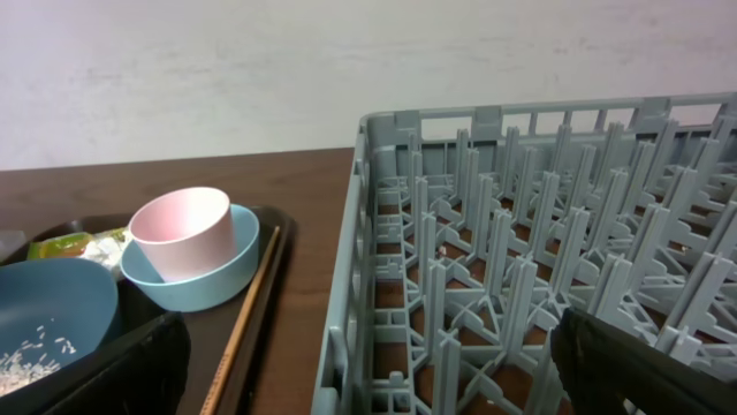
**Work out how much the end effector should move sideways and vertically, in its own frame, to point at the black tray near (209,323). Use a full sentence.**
It's 13.0 centimetres left and 14.5 centimetres down in the gripper's frame.

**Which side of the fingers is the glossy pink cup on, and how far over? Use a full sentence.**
The side offset from the fingertips to the glossy pink cup works out to 16.2 centimetres left.

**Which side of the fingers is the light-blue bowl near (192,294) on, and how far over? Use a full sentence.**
The side offset from the fingertips to the light-blue bowl near (192,294) works out to 13.7 centimetres left.

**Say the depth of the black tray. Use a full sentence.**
From the lens, the black tray is about 30.8 centimetres away.

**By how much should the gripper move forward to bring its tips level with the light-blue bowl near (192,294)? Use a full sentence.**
Looking down the gripper's axis, the fingertips are behind the light-blue bowl near (192,294) by 16.6 centimetres.

